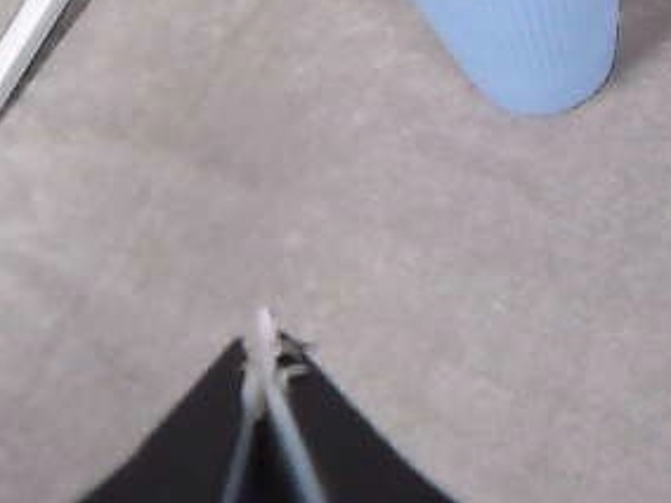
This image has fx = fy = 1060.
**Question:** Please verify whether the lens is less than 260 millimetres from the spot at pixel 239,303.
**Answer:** no

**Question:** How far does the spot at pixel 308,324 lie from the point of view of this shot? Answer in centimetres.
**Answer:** Its depth is about 41.7 centimetres.

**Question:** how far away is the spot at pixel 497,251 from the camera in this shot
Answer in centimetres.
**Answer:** 40.5 centimetres from the camera.

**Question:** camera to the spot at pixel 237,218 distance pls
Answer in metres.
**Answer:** About 0.444 metres from the camera.

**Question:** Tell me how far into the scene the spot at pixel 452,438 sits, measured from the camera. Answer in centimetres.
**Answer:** I'd estimate 38.4 centimetres.

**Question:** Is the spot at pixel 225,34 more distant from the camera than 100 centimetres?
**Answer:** no

